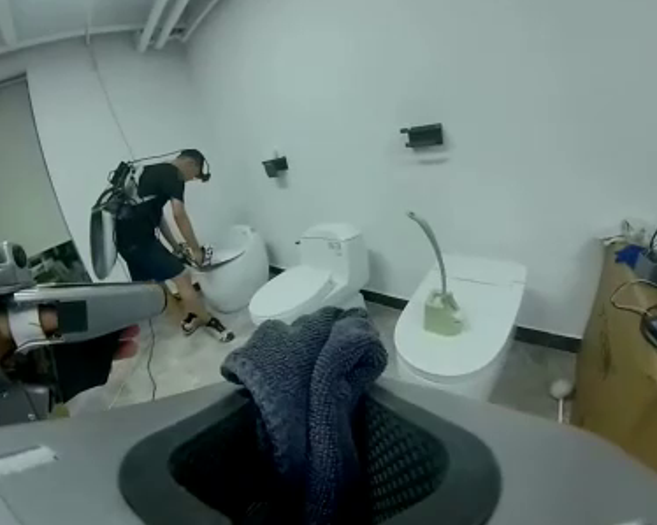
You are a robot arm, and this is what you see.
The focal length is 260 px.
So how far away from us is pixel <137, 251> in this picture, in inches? 52 in
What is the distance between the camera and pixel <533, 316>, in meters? 1.17 m
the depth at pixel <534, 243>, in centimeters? 104 cm
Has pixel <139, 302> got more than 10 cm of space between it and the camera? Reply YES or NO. YES
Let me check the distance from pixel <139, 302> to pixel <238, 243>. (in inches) 85 in
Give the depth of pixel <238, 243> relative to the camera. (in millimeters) 2199 mm
